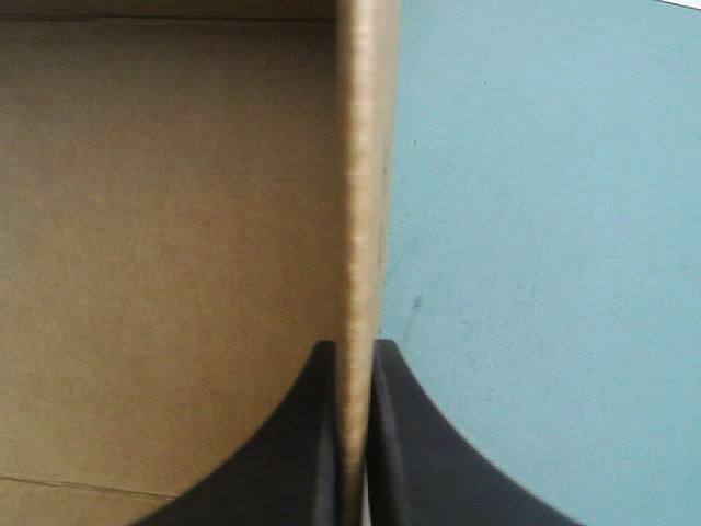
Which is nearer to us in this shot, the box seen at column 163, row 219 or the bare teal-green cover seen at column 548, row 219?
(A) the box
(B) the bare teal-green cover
A
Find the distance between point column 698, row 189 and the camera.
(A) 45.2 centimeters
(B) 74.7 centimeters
A
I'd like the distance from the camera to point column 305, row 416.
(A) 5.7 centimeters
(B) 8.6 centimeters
B
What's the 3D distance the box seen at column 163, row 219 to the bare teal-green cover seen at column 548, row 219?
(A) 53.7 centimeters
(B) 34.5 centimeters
B
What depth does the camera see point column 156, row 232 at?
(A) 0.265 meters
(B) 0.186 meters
B
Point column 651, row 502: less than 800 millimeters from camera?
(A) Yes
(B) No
A
